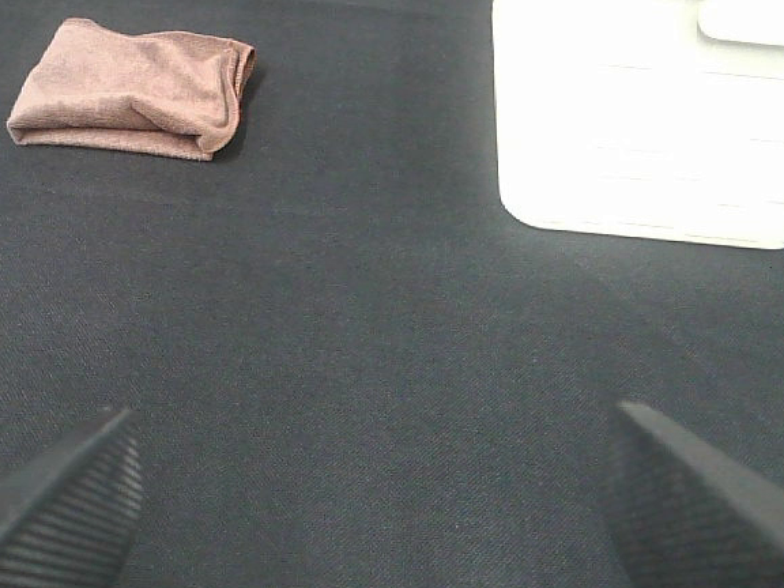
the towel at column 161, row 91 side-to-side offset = 14.1 centimetres left
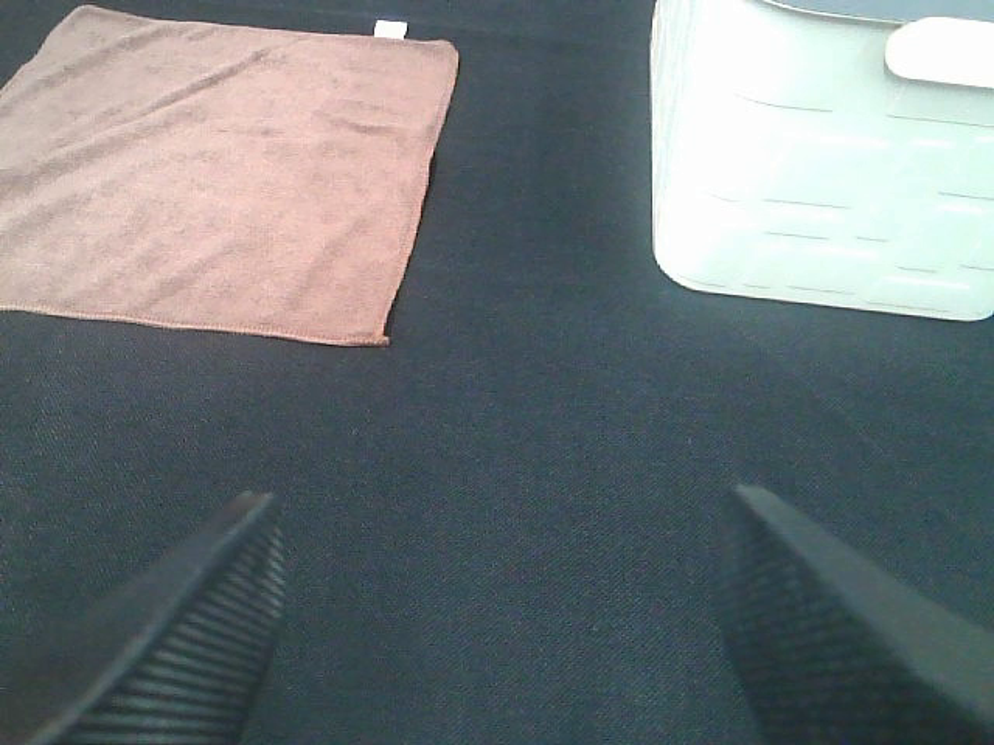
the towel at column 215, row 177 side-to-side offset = 15.9 centimetres left
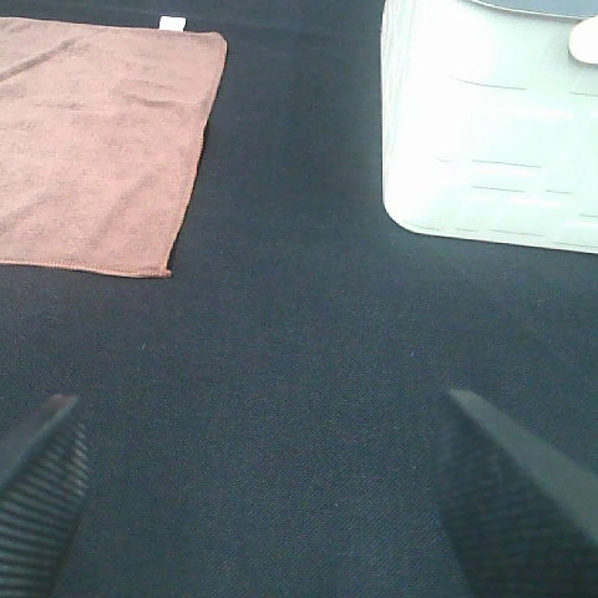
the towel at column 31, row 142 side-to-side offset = 15.9 centimetres left
